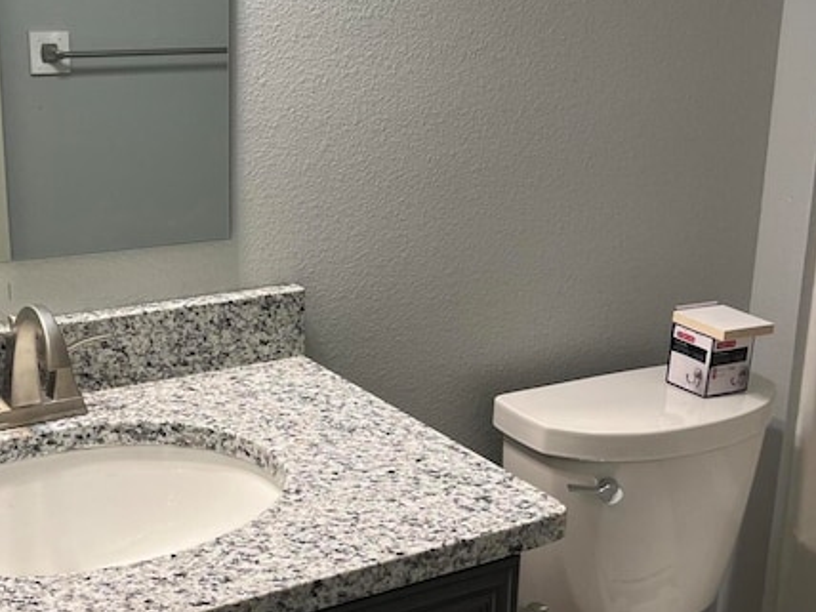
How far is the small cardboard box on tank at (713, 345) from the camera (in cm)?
177.4
